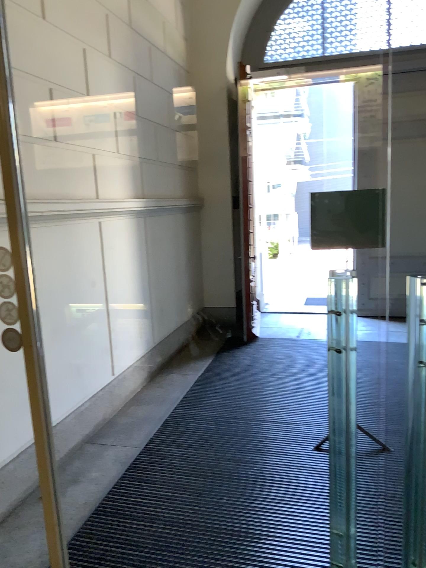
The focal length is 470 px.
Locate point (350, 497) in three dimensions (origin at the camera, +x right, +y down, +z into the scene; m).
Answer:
(0.68, 1.07, 2.31)

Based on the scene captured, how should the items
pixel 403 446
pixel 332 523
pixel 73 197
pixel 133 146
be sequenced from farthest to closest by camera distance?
pixel 133 146
pixel 73 197
pixel 403 446
pixel 332 523

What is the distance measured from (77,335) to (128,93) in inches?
89.0

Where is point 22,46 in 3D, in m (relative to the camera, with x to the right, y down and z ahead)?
(-1.19, -1.45, 2.96)

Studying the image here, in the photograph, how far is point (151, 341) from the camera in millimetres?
4844

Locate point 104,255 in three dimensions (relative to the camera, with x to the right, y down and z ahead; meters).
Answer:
(-0.90, -0.19, 3.95)

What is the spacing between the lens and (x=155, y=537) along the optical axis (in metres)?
2.57

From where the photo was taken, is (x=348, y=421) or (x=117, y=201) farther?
(x=117, y=201)

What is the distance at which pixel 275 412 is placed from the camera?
13.0 ft

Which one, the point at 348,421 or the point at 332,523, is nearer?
the point at 348,421

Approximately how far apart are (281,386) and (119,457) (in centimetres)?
178

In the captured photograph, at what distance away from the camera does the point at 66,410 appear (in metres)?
3.51

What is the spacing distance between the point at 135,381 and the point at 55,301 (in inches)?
58.8

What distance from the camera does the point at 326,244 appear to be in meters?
3.32

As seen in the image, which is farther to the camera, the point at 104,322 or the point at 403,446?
the point at 104,322

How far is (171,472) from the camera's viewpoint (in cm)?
315

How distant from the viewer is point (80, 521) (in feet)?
8.53

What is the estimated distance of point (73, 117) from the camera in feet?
11.5

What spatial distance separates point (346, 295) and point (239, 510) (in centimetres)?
182

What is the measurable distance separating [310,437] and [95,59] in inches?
135

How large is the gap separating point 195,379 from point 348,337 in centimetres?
341

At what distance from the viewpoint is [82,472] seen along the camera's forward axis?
3.17 m

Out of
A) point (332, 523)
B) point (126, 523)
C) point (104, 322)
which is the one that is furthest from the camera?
point (104, 322)
